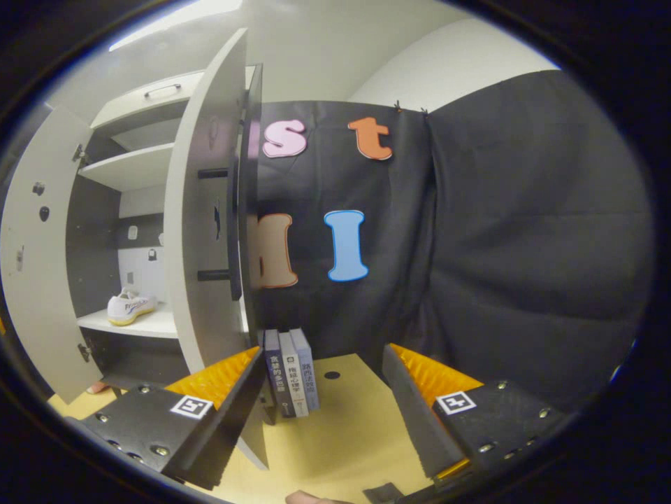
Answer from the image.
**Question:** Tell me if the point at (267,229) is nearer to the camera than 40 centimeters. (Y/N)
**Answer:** N

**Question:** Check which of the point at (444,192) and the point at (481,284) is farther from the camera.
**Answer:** the point at (444,192)

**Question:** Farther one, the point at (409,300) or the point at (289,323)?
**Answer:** the point at (409,300)

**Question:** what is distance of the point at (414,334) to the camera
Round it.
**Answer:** 100 centimeters

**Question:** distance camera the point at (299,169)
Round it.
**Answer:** 87 centimeters

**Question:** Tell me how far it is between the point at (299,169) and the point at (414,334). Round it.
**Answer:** 103 centimeters

